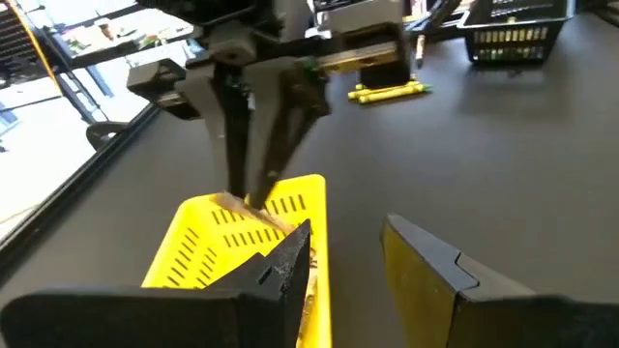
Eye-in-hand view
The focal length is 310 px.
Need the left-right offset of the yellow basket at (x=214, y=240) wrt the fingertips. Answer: From here, 0.090 m to the left.
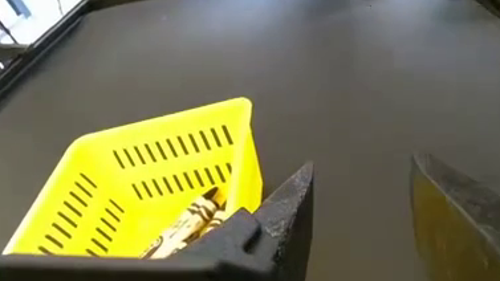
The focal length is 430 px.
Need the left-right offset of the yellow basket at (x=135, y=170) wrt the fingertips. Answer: From here, 0.117 m to the left.
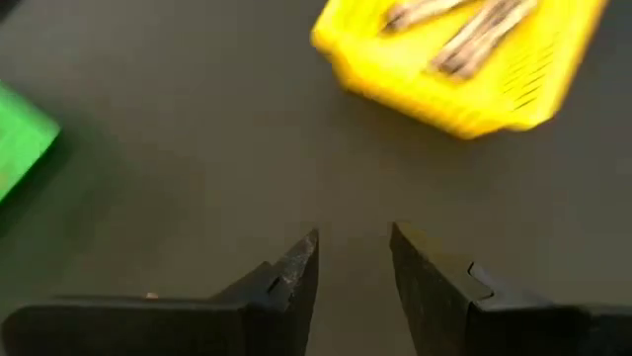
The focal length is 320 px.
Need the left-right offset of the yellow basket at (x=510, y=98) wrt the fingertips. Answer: From here, 0.091 m to the right.
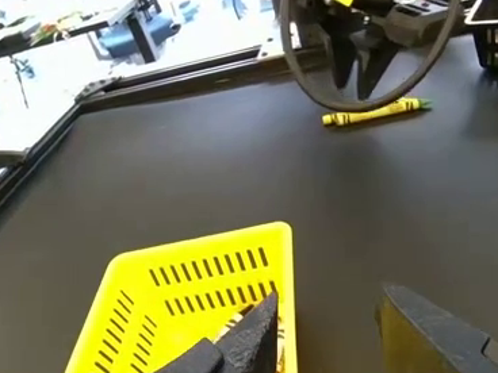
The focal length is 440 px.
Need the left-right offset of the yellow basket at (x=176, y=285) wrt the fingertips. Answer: From here, 0.074 m to the left.
